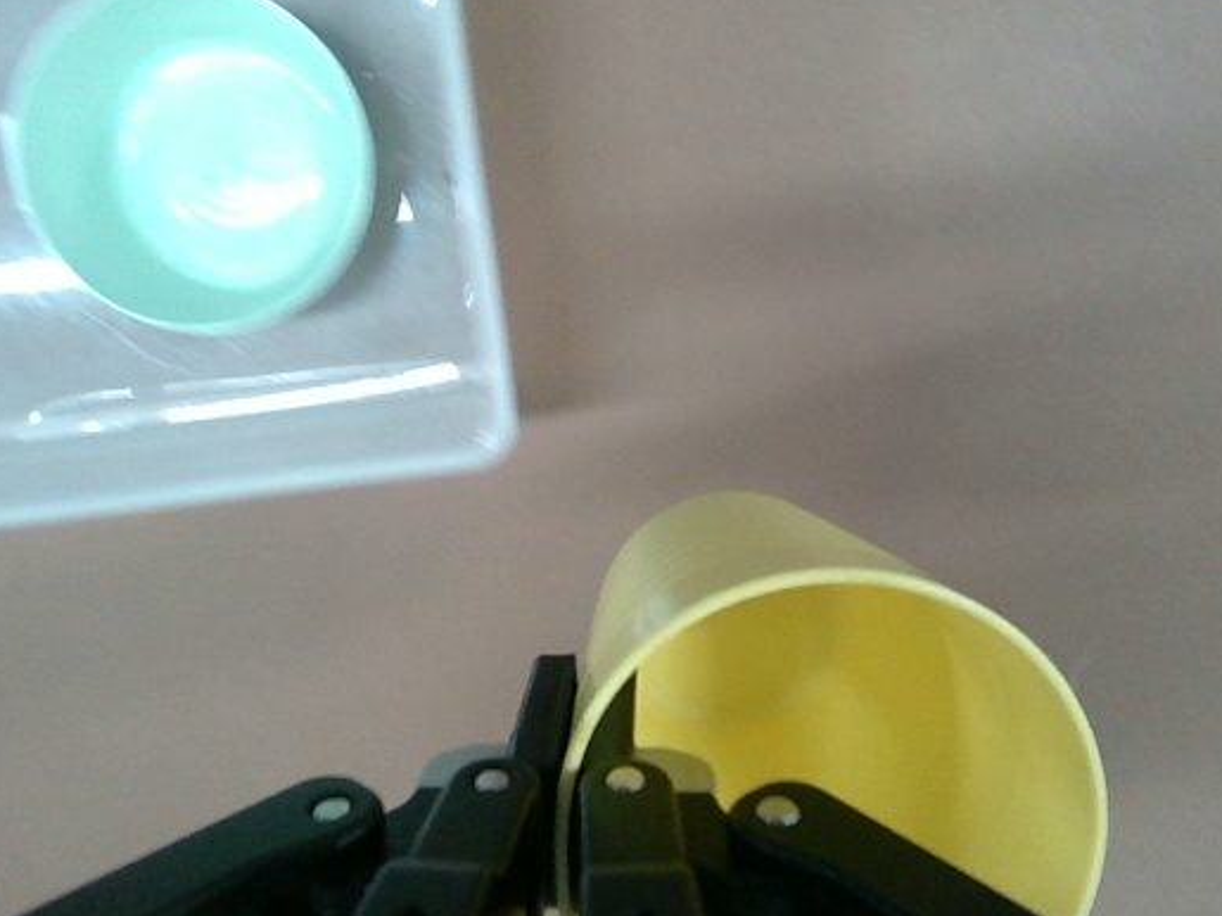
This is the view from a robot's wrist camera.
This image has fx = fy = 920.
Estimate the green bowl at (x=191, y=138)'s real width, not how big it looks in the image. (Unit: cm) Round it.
13
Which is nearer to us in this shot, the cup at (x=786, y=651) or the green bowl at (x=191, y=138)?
cup
